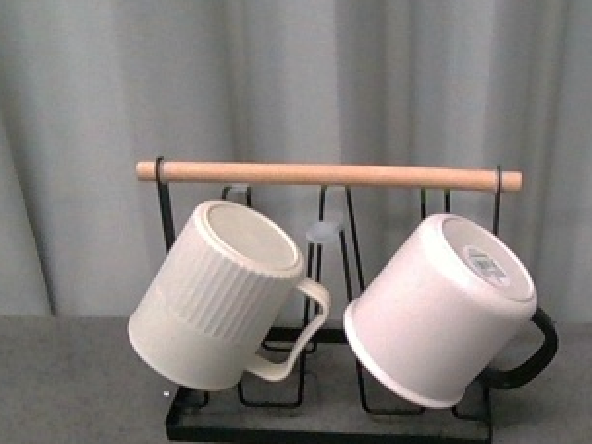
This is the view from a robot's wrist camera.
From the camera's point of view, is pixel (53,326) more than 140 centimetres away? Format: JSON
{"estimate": false}
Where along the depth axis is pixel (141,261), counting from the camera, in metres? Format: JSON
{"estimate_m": 0.679}
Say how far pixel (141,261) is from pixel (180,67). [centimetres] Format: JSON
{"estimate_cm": 17.1}
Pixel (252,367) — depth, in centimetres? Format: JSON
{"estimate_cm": 51.3}
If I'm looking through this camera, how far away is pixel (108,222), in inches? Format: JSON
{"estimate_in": 26.6}
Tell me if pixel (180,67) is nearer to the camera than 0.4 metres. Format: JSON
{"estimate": false}
